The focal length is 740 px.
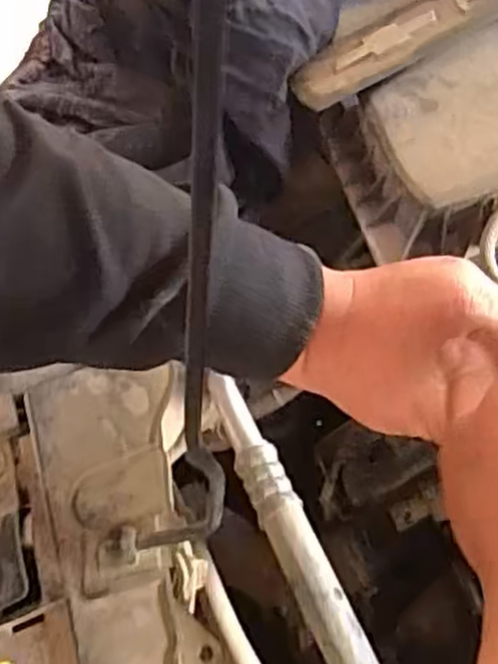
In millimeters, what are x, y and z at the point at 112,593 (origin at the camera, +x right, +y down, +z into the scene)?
(-74, 140, 463)

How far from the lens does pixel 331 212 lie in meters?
0.716

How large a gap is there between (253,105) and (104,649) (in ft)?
1.123

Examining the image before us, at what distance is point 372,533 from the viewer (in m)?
0.673

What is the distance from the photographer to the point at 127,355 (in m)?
0.370

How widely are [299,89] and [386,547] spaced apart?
1.272 feet

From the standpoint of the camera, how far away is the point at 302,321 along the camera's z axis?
1.219 ft

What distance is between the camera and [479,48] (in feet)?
1.622

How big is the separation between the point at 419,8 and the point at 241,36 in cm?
14.4

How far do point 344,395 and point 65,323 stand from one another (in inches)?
5.59

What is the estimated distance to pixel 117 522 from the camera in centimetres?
47.3

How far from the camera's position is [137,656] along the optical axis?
1.485 ft

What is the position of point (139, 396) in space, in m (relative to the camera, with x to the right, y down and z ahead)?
(-0.069, 0.037, 0.505)

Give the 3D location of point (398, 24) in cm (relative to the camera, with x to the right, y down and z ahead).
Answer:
(11.2, -23.0, 51.4)

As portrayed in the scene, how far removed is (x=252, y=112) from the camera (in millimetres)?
515

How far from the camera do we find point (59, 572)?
47.3 cm
